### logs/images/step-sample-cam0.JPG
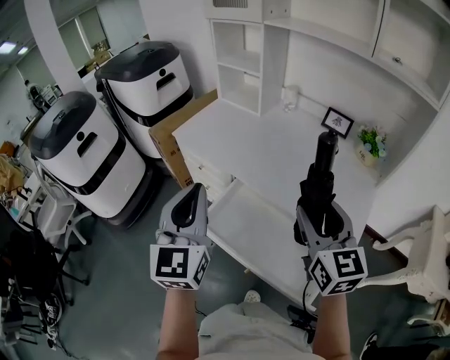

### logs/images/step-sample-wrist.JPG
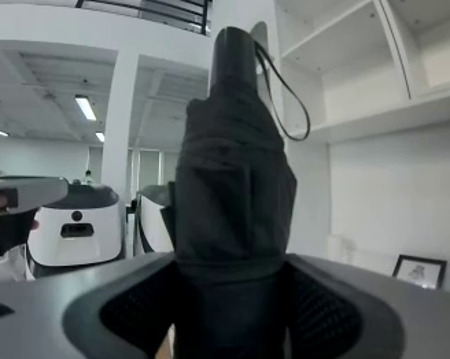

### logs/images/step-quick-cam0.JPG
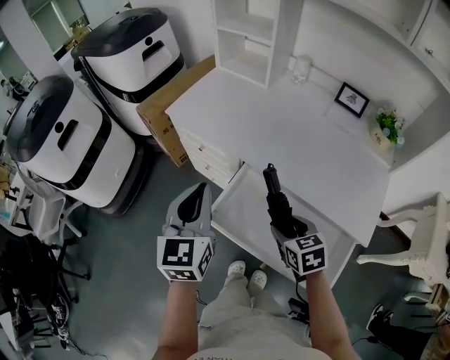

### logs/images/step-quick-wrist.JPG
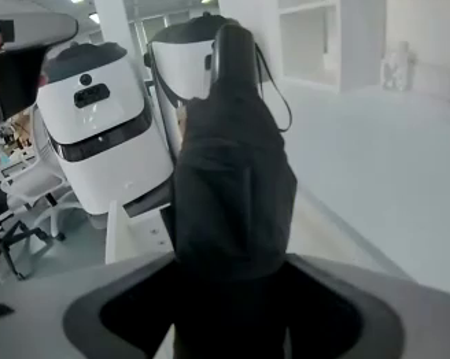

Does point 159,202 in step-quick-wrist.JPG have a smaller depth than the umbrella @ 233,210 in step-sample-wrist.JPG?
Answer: no
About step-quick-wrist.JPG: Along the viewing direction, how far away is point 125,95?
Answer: 0.925 meters
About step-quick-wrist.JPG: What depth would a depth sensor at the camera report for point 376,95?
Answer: 0.457 meters
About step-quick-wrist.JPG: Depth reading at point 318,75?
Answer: 0.641 meters
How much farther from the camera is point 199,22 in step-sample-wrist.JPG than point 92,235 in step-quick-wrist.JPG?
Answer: 0.868 meters
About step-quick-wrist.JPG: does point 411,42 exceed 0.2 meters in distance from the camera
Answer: yes
